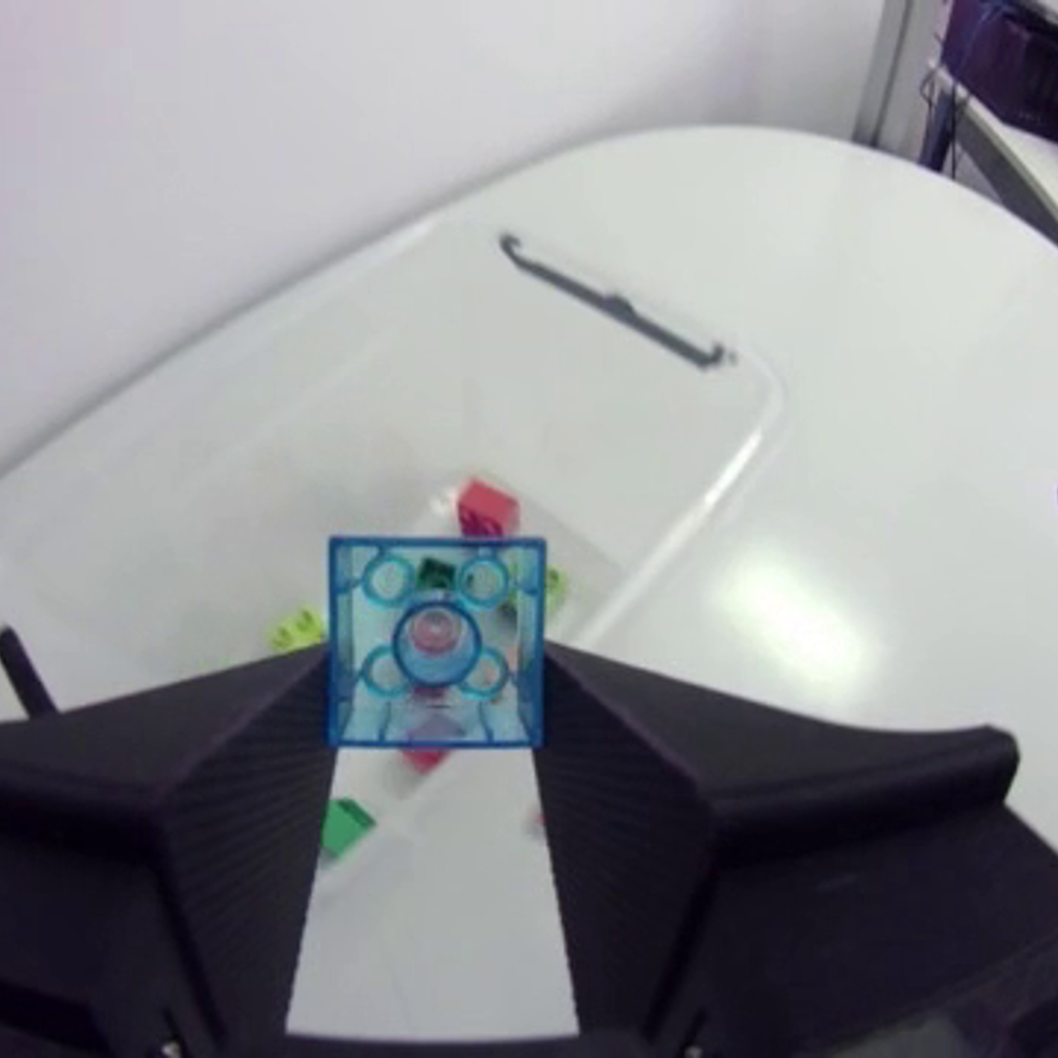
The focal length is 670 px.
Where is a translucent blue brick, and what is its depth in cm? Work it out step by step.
Pixel: (439, 598)
Endpoints: (330, 643), (542, 643)
Apparent span = 542 - 330 = 212 px
True span ≈ 3.1 cm
Depth = focal length · true span / apparent span = 670 · 3.1 / 212 = 9.8 cm
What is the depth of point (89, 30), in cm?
31.8
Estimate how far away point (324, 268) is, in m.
0.583
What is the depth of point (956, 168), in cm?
94.6
